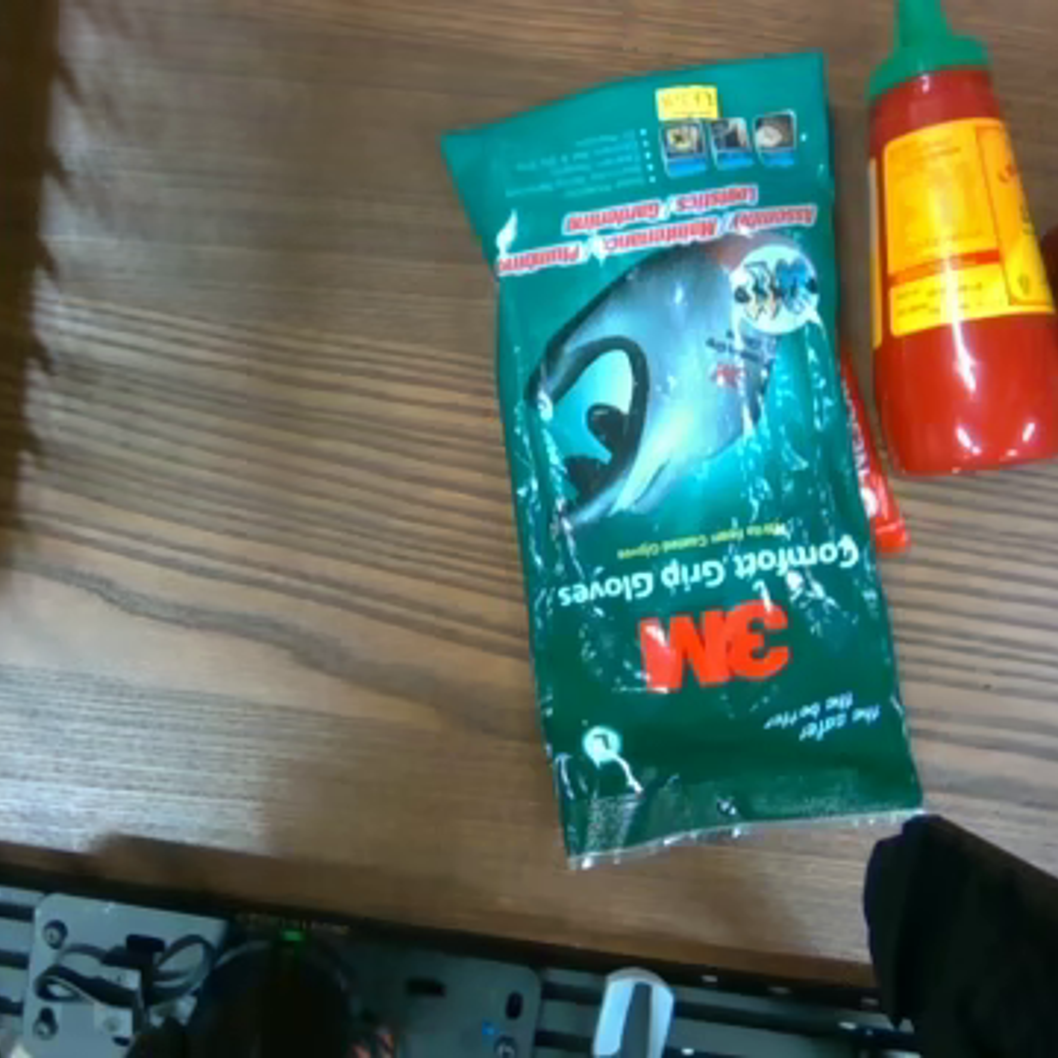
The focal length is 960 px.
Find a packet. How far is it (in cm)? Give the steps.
Position in the image: (648, 192)
Endpoints: (629, 82), (748, 828)
Size in the image = √((748 - 629)² + (828 - 82)²) = 755 px
True size ≈ 28.3 cm
Depth = focal length · true size / size in the image = 960 · 28.3 / 755 = 36.0 cm
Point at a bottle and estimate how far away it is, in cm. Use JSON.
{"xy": [968, 336], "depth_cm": 32.1}
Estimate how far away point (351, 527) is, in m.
0.384
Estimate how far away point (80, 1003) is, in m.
0.367
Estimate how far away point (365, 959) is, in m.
0.362
